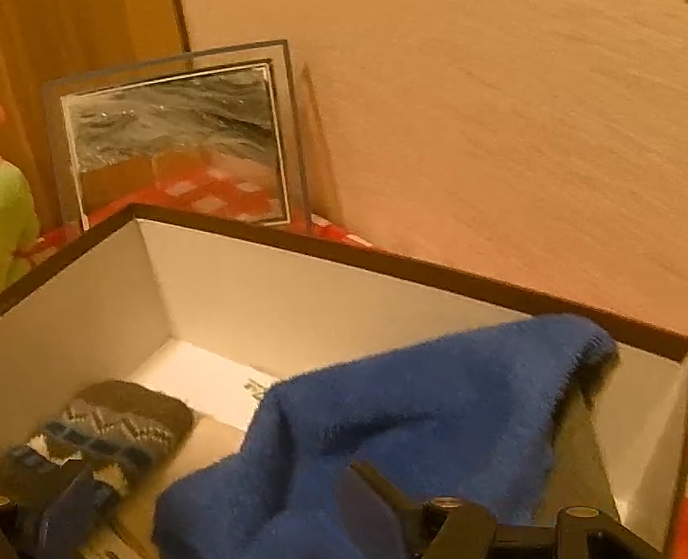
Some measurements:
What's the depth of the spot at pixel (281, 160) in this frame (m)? 0.504 m
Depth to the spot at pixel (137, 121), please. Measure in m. 0.487 m
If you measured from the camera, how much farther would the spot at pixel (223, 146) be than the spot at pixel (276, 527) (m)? 0.243 m
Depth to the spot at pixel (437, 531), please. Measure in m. 0.094 m
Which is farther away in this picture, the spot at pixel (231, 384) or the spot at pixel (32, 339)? the spot at pixel (231, 384)
